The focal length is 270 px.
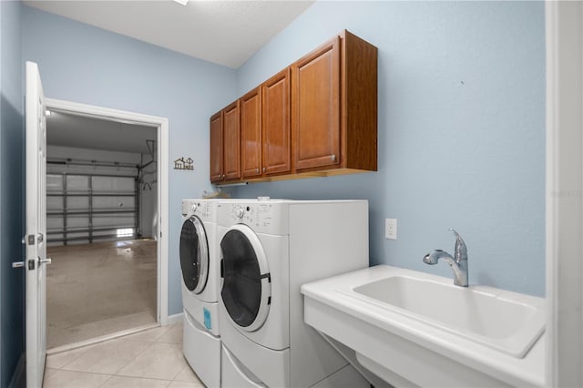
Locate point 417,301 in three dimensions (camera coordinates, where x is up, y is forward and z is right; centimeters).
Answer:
(-55, 138, 64)

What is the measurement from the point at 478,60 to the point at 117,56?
9.45ft

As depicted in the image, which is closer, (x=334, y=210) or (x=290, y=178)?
(x=334, y=210)

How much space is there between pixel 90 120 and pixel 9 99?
3.83m

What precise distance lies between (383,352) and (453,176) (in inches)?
36.2

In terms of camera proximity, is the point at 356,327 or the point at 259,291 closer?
the point at 356,327

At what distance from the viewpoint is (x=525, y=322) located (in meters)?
0.98

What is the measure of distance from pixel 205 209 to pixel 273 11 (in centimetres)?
174

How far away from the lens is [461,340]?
2.56ft

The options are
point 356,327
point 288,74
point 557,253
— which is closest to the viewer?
point 557,253

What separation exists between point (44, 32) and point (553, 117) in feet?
10.7

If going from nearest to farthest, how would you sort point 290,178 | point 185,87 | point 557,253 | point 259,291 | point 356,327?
point 557,253, point 356,327, point 259,291, point 290,178, point 185,87

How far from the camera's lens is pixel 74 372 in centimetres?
197

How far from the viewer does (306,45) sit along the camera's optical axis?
7.44 feet

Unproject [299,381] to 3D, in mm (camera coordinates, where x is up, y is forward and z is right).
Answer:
(-888, 1285, 37)

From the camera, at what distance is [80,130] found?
18.8ft

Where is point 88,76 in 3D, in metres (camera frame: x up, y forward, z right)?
(1.04, 2.39, -1.79)

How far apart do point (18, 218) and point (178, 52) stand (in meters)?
2.06

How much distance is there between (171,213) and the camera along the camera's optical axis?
2793 millimetres

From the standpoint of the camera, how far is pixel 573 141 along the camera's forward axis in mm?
513

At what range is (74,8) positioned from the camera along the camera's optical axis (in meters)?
2.21

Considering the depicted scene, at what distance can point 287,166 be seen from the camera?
1928 millimetres

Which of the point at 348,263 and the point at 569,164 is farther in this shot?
the point at 348,263
